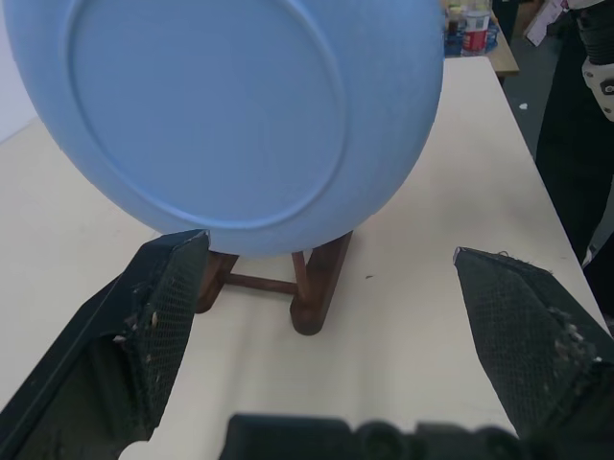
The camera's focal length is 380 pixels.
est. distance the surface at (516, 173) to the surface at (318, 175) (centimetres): 30.6
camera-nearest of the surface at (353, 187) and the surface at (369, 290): surface at (353, 187)
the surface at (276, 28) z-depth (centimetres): 11.6
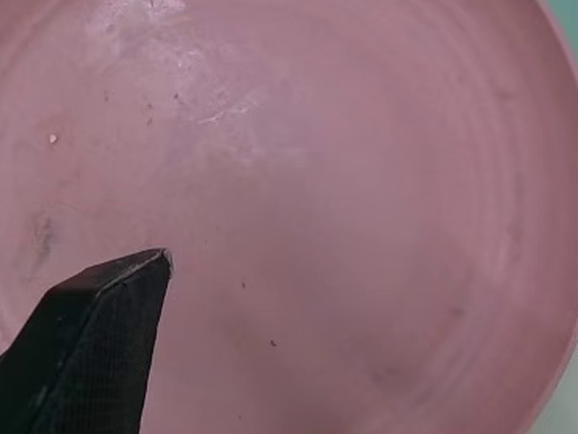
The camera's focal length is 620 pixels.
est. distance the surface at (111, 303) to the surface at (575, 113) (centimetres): 14.3
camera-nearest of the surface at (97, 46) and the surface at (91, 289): surface at (91, 289)
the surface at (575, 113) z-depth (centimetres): 17.1
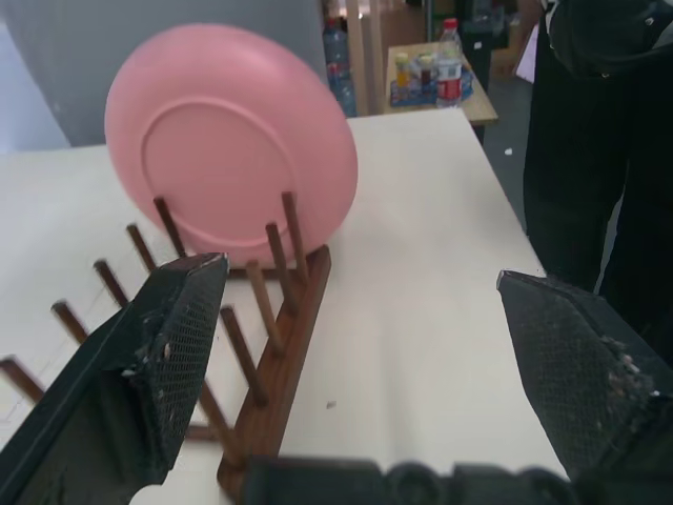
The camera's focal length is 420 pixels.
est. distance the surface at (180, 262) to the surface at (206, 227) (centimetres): 22.3
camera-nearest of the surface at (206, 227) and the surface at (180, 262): surface at (180, 262)
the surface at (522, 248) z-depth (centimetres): 34.1
